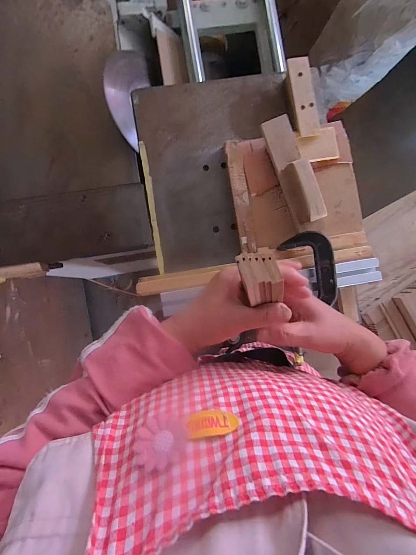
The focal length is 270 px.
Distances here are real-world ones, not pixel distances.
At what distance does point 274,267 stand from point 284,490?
0.142 meters

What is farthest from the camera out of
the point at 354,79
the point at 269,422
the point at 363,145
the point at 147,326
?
the point at 363,145

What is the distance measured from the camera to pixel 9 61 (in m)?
0.478

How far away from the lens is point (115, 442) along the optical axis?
20.5 centimetres

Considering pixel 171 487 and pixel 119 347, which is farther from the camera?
pixel 119 347

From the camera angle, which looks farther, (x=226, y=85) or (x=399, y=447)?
(x=226, y=85)

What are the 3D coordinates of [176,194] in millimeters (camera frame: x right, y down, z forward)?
(-59, -154, 492)

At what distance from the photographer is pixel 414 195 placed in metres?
0.762

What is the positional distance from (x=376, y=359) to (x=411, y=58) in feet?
5.092

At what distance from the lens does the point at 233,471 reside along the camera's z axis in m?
0.163

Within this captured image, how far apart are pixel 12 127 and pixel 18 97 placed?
5.5 centimetres

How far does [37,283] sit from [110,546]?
33.16 inches

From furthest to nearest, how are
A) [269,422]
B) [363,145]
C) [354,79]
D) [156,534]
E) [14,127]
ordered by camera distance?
[363,145], [354,79], [14,127], [269,422], [156,534]

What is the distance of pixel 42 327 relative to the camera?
817 millimetres

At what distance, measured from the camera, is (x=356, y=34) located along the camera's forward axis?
906 millimetres

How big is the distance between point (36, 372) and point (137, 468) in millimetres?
723

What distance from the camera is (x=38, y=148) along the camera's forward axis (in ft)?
1.570

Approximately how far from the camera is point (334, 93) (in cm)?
112.7

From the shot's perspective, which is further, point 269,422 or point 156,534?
point 269,422

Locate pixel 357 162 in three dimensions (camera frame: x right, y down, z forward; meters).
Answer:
(0.780, -0.596, 1.391)

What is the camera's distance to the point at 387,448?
0.629 ft

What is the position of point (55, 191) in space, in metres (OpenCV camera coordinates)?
(-0.276, -0.156, 0.482)

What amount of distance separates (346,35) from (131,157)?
3.226 ft
